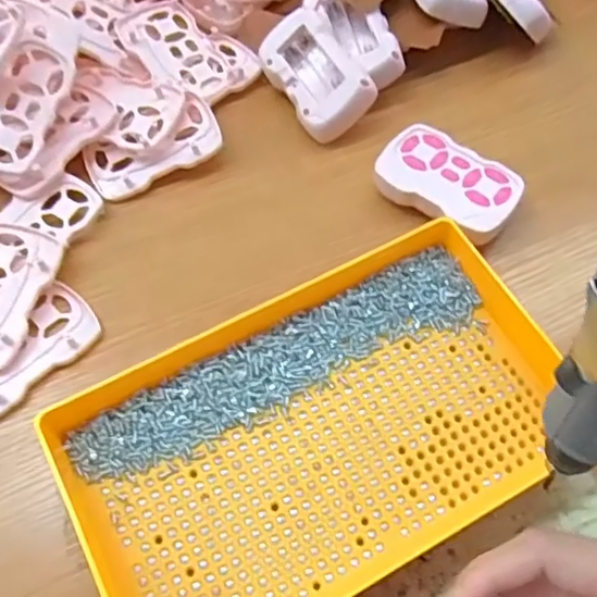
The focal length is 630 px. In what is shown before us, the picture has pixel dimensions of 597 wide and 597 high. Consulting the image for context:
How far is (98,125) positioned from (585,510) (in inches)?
14.64

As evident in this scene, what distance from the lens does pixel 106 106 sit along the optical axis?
43.2cm

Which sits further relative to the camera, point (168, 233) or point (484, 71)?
point (484, 71)

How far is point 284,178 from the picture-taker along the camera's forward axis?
0.431 m

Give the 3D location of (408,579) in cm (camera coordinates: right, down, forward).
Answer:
(5.4, 13.7, 29.8)

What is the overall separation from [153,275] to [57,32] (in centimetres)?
17.2

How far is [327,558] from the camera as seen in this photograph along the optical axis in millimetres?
295

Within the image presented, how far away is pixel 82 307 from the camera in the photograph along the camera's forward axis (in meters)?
0.380

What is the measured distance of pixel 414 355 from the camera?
347 mm

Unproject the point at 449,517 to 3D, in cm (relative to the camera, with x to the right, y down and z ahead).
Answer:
(7.5, 10.8, 30.3)

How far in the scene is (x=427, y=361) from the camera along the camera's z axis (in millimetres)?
345

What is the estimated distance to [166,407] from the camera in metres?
0.329

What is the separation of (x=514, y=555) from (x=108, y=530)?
19.7 cm

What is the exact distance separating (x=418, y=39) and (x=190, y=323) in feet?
0.837

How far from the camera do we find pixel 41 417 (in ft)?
1.008

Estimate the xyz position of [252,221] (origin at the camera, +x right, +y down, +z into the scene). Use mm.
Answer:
(-29, -49, 417)

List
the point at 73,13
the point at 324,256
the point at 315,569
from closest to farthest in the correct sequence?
the point at 315,569, the point at 324,256, the point at 73,13

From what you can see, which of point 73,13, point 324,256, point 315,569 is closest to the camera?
point 315,569

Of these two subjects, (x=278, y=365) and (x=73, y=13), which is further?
(x=73, y=13)

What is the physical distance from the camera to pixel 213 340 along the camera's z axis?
0.342 meters

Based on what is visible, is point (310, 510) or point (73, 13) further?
point (73, 13)

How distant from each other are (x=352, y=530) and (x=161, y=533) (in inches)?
3.67

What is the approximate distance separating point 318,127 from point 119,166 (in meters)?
0.134
